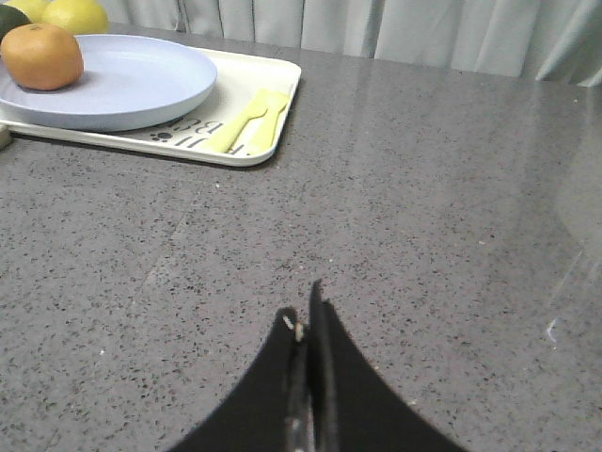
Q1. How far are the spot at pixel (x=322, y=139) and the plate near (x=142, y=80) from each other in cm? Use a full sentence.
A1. The distance from the spot at pixel (x=322, y=139) to the plate near (x=142, y=80) is 23.3 centimeters.

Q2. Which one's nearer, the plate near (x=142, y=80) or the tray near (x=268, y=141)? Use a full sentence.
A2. From the camera's viewpoint, the closer of the plate near (x=142, y=80) and the tray near (x=268, y=141) is the tray.

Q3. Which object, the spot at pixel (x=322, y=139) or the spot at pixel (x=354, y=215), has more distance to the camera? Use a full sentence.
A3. For the spot at pixel (x=322, y=139) versus the spot at pixel (x=354, y=215), the deeper object is the spot at pixel (x=322, y=139).

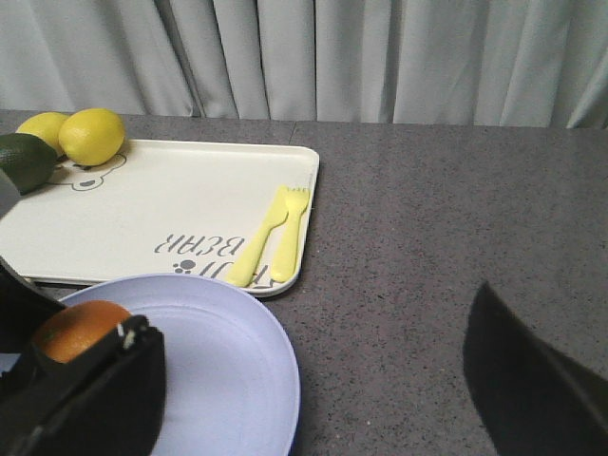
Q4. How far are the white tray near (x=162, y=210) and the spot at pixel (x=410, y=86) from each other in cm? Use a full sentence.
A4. The distance from the white tray near (x=162, y=210) to the spot at pixel (x=410, y=86) is 37.5 centimeters.

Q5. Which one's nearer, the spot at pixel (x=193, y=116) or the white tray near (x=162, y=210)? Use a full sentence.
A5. From the camera's viewpoint, the closer of the spot at pixel (x=193, y=116) and the white tray near (x=162, y=210) is the white tray near (x=162, y=210).

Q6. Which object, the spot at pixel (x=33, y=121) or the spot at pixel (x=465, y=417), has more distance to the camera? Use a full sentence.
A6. For the spot at pixel (x=33, y=121) versus the spot at pixel (x=465, y=417), the deeper object is the spot at pixel (x=33, y=121).

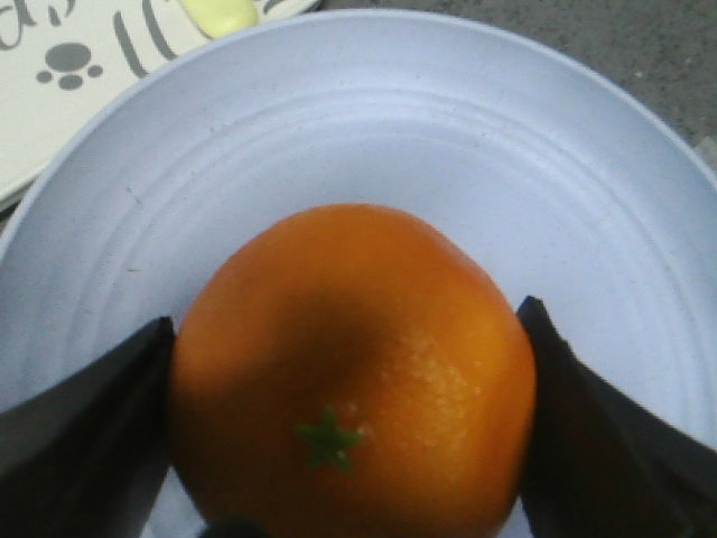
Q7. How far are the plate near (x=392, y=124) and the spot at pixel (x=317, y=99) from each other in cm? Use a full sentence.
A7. The distance from the plate near (x=392, y=124) to the spot at pixel (x=317, y=99) is 2.8 centimeters.

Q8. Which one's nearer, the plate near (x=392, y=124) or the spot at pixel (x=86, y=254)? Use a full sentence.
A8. From the camera's viewpoint, the closer of the plate near (x=392, y=124) and the spot at pixel (x=86, y=254) is the spot at pixel (x=86, y=254).

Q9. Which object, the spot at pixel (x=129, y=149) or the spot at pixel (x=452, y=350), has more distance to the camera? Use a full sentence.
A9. For the spot at pixel (x=129, y=149) versus the spot at pixel (x=452, y=350), the deeper object is the spot at pixel (x=129, y=149).

